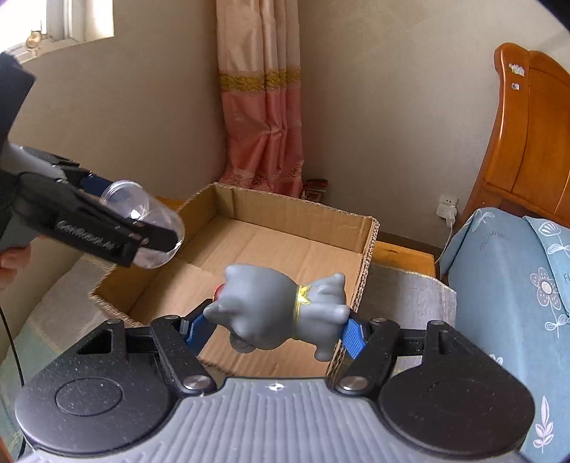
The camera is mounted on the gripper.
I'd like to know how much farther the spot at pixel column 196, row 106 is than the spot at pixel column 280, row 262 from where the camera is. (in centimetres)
30.7 cm.
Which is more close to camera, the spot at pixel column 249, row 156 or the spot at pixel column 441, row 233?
That's the spot at pixel column 249, row 156.
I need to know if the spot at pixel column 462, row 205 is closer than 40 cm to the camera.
no
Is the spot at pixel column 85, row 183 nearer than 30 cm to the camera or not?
yes
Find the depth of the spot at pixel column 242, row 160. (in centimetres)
Depth: 80.6 cm.
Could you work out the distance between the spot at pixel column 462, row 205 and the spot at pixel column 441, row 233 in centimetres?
Close to 17.5 cm.
